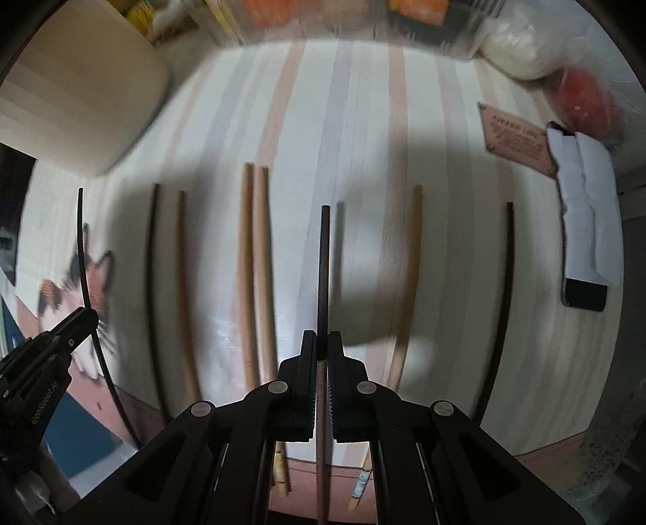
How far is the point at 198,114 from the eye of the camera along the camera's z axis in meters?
0.154

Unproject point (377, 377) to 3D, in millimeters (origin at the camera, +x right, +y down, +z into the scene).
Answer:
(33, 60, 138)

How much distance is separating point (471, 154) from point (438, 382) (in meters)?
0.150

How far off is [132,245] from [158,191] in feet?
0.160

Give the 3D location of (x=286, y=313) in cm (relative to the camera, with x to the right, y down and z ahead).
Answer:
(-2.1, 2.2, 14.4)

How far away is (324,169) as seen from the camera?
142mm

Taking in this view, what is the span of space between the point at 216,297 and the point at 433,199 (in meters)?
0.147

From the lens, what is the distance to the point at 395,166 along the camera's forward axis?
13.8 cm

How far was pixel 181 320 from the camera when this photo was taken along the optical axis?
0.495ft

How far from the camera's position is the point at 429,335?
0.135 meters

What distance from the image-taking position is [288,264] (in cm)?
14.4

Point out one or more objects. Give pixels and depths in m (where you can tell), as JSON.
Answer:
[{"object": "holder", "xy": [81, 101]}, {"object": "striped mat", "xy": [363, 121], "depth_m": 0.140}, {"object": "small brown card", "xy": [517, 137]}]

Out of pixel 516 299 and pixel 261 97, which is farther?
pixel 261 97

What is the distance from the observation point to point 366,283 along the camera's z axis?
0.457ft

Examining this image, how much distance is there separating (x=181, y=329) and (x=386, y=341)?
0.440 ft

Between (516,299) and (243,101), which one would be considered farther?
(243,101)

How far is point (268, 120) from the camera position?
0.147 m
